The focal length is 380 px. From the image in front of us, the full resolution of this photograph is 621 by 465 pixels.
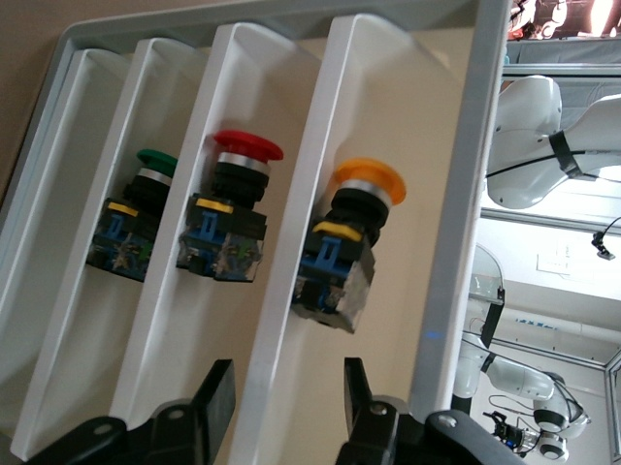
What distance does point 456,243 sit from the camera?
0.447 ft

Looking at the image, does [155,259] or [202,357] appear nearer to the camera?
[155,259]

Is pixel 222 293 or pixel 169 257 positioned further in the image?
pixel 222 293

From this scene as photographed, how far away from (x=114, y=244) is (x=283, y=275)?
4.57 inches

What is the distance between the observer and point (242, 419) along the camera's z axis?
0.148m

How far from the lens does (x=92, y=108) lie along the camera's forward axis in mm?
263

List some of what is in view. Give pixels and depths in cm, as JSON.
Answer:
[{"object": "top drawer", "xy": [291, 213], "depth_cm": 16.1}, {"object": "orange-yellow-capped button", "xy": [352, 237], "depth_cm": 15.9}]

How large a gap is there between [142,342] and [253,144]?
111 millimetres

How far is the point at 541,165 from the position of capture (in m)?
0.620

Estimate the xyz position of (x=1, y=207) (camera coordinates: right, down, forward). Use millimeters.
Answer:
(-209, -20, 249)

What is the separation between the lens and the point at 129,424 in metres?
0.170

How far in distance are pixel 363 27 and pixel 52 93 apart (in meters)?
0.218

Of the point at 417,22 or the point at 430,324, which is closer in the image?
the point at 430,324

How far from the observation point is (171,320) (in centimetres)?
18.8

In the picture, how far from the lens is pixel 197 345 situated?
20.4cm

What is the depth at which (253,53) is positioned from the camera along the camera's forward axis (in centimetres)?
21.4

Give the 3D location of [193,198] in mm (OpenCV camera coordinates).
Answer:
(-61, -20, 193)
